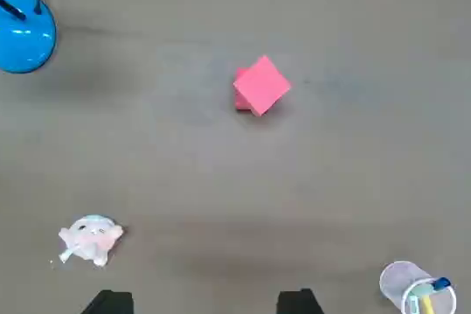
The scene depth at the pink toy near (x=90, y=239) is 560mm.
Taking depth into account, the pink toy near (x=90, y=239) and the cup near (x=419, y=296) are 542mm apart.
In reality, the block near (x=260, y=86) is 61mm wide.
